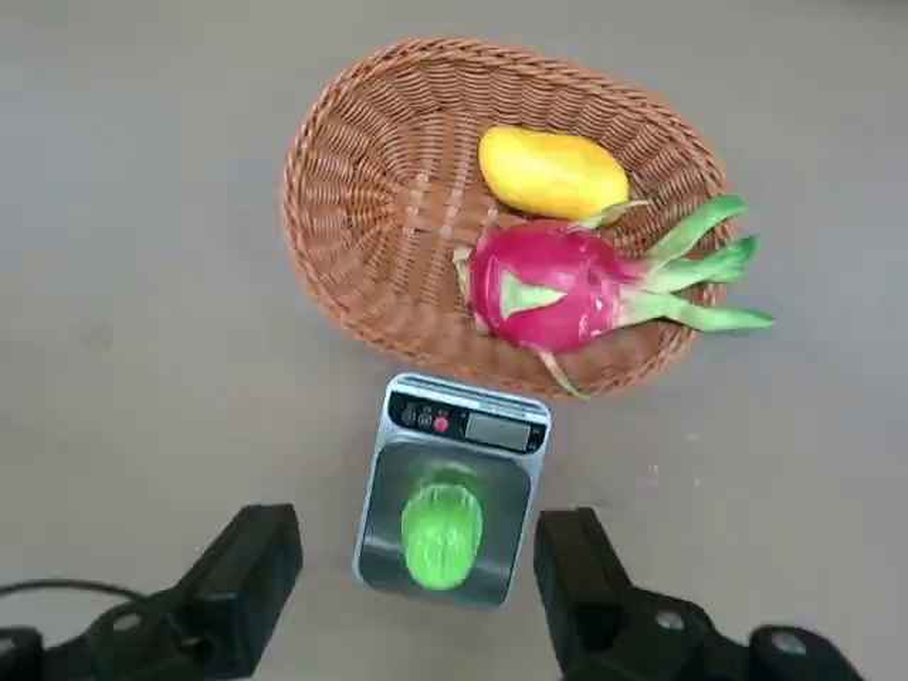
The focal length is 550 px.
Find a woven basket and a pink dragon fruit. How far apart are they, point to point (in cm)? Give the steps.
Woven basket: pixel (386, 190), depth ~ 47.2 cm
Pink dragon fruit: pixel (544, 284), depth ~ 36.1 cm
Gap in the image plane ~ 15.0 cm
Depth gap = 47.2 - 36.1 = 11.1 cm
Distance = sqrt(gap in the image plane**2 + depth gap**2) = sqrt(15.0**2 + 11.1**2) = 18.7 cm
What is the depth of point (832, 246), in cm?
47.3
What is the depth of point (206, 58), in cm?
47.0
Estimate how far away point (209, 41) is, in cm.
46.8
